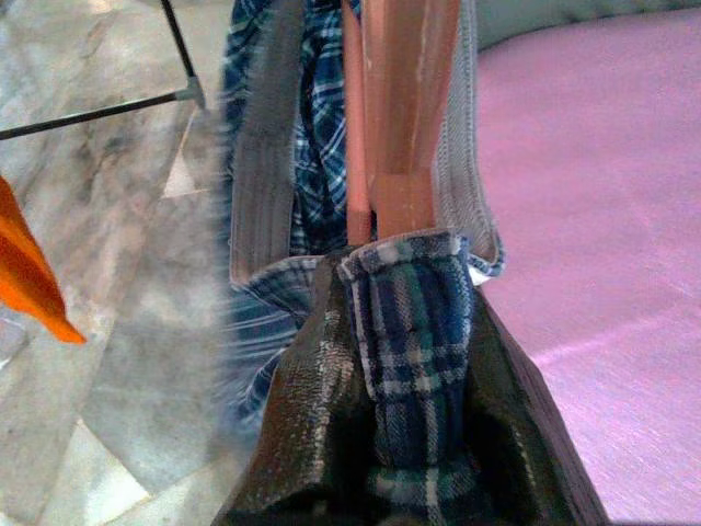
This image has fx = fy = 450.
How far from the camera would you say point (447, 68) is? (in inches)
2.6 in

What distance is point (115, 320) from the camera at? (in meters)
0.771 m

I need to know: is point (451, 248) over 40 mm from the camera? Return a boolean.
true

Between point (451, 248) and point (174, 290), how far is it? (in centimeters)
80.8 cm

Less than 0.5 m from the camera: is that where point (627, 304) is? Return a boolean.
true

